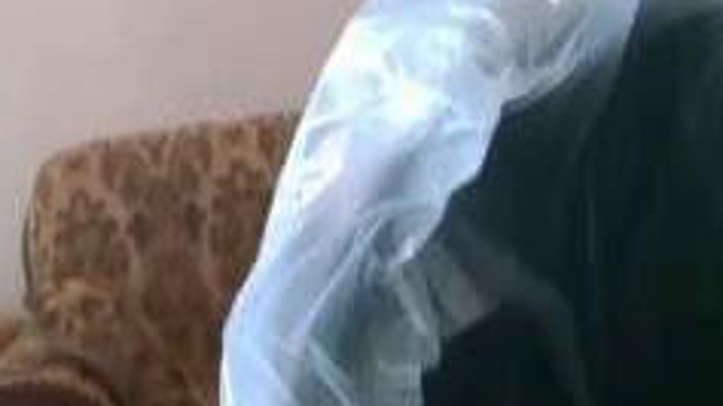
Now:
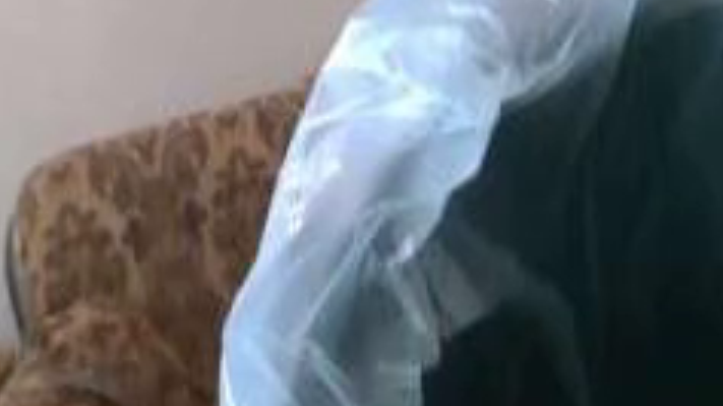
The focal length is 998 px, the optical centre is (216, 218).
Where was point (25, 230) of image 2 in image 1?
[39, 210]
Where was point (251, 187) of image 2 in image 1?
[248, 197]
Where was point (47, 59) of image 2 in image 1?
[75, 58]
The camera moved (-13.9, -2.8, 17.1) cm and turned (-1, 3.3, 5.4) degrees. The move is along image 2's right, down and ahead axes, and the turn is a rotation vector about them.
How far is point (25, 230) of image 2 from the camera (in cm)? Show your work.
In image 1: (39, 210)
Lens distortion: small
Without the rotation = (39, 210) rotated by (1, -3.3, -5.4) degrees = (-22, 212)
Parallax in x = -22 - 25 = -47 px
Pixels from centre = -22 - 216 = -238 px
Depth = (focal length * move right - pixels from centre * move ahead) / parallax = (998 * (-13.9) - (-238) * 17.1) / (-47) = (-13872.2 - (-4069.8)) / (-47) = -9802.4 / (-47) = 208.6 cm
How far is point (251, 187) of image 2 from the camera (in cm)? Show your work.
In image 1: (248, 197)
Lens distortion: small, but non-square pixels can throw off triangulation
Depth ~ 213.7 cm
